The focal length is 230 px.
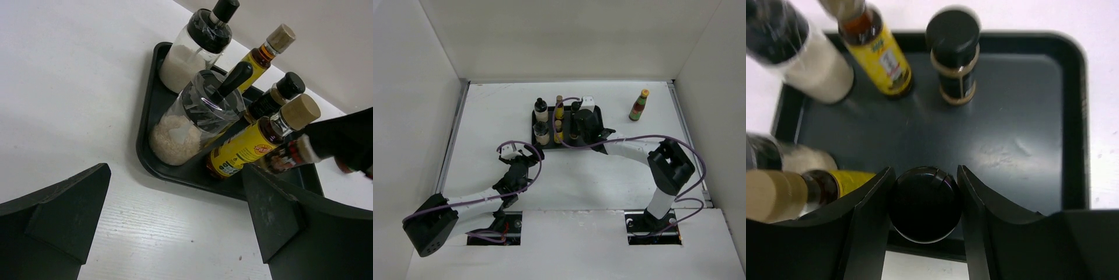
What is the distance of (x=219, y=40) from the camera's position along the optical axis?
28.4 centimetres

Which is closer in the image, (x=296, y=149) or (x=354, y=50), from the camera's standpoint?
(x=296, y=149)

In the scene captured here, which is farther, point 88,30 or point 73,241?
point 88,30

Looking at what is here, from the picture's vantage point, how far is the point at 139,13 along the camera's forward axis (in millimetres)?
407

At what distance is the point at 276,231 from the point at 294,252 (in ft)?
0.052

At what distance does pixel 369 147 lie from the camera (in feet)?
0.690

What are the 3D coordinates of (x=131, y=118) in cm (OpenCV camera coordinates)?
(-6.4, -3.2, 29.2)

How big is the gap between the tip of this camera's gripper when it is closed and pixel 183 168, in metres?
0.147

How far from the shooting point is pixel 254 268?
28.1cm

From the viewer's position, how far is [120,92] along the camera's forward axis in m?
0.302

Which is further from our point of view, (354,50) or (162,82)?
(354,50)

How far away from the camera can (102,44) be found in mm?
325

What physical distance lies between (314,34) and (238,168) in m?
0.471

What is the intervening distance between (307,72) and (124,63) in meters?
0.553

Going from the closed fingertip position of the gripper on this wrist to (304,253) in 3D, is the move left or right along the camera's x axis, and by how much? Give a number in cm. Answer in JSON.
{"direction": "right", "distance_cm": 4.5}

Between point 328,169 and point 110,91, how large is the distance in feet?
1.587

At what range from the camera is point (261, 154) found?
260 millimetres

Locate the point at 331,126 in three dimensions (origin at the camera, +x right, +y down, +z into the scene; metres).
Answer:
(0.165, -0.018, 0.250)

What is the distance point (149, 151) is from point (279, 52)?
219 millimetres

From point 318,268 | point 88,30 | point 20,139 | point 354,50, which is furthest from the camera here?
point 354,50

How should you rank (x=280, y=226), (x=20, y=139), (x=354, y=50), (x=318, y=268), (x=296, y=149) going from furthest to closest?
1. (x=354, y=50)
2. (x=296, y=149)
3. (x=20, y=139)
4. (x=280, y=226)
5. (x=318, y=268)

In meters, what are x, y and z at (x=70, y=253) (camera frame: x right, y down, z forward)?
(-0.050, 0.050, 0.101)

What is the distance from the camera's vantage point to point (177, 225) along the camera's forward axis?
0.256m

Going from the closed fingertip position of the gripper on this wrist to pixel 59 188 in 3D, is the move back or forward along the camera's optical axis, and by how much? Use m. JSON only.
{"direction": "back", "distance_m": 0.050}

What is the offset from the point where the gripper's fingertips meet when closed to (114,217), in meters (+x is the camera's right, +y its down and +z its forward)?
(-0.063, 0.058, 0.076)

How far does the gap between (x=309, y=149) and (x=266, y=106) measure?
131 mm

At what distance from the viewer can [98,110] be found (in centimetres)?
27.2
